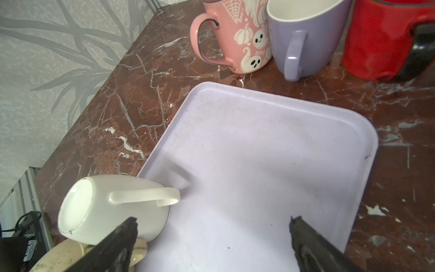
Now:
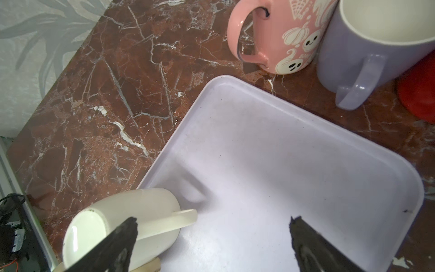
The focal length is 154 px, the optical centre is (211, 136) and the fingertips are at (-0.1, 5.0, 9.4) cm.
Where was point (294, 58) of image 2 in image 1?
[251, 55]
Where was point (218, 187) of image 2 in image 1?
[200, 172]
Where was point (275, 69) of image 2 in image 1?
[241, 69]
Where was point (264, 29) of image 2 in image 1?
[221, 37]
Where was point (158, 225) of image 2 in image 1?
[139, 193]
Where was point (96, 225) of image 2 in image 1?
[88, 189]
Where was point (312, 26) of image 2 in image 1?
[252, 26]
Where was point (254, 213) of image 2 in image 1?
[233, 189]
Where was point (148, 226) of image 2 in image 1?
[130, 192]
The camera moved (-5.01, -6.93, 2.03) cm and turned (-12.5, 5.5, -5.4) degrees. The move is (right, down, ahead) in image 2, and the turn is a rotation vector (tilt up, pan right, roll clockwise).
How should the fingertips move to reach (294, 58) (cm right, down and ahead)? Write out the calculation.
Match in image 1: (251, 55)
Lens distortion: small
Without the rotation = (251, 55) rotated by (12.5, -5.5, 5.4) degrees = (250, 13)
Disparity in y = 13 - 58 = -45 px
Pixels from centre = 13 - 136 = -123 px
Depth = (focal length * move down - pixels from centre * move ahead) / disparity = (154 * (-6.93) - (-123) * 2.03) / (-45) = (-1067.22 - (-249.69)) / (-45) = -817.53 / (-45) = 18.2 cm
Right of the camera ≈ 9.8 cm
Down from the camera ≈ -8.8 cm
Offset = (right, down, depth) - fingertips = (9.8, -8.8, 18.2) - (-0.1, 5.0, 9.4) = (9.9, -13.8, 8.8) cm
If I closed now, would that point be between the fingertips? no
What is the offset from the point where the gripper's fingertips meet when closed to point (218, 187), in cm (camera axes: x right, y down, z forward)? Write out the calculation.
Match in image 1: (200, 172)
Lens distortion: small
Without the rotation = (200, 172) rotated by (12.5, -5.5, 5.4) degrees = (184, 136)
Disparity in y = 136 - 187 = -51 px
Pixels from centre = 136 - 136 = 0 px
Depth = (focal length * move down - pixels from centre * move ahead) / disparity = (154 * (-6.93) - 0 * 2.03) / (-51) = (-1067.22 - 0) / (-51) = -1067.22 / (-51) = 20.9 cm
Right of the camera ≈ 0.9 cm
Down from the camera ≈ 6.5 cm
Offset = (right, down, depth) - fingertips = (0.9, 6.5, 20.9) - (-0.1, 5.0, 9.4) = (1.0, 1.5, 11.5) cm
If I closed now, would that point be between the fingertips? no
